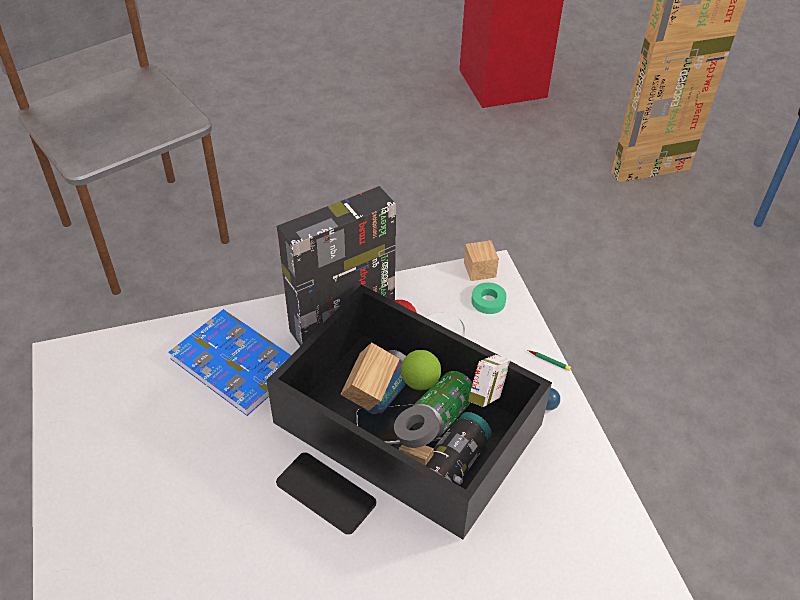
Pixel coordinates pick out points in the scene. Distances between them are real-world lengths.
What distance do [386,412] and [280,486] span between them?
0.22 meters

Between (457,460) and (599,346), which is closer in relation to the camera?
(457,460)

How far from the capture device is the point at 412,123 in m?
3.25

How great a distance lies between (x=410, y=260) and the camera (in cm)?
275.4

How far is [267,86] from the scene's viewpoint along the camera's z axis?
11.163ft

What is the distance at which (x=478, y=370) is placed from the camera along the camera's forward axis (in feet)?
4.41

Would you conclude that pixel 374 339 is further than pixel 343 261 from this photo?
Yes

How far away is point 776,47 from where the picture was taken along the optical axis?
365.6 cm

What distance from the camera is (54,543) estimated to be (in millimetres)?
1314

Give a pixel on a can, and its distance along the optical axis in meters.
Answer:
[446, 399], 1.399 meters

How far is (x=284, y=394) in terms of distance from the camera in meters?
1.37

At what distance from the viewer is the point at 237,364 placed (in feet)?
5.01

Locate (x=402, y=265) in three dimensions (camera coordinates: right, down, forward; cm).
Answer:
(0.8, -11.0, 273.8)

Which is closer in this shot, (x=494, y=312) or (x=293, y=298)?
(x=293, y=298)

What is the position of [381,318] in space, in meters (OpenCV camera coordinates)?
(-0.033, 0.033, 1.534)

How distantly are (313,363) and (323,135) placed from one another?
1.87 meters

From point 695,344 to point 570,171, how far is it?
2.756 feet

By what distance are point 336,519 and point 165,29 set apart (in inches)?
115.13
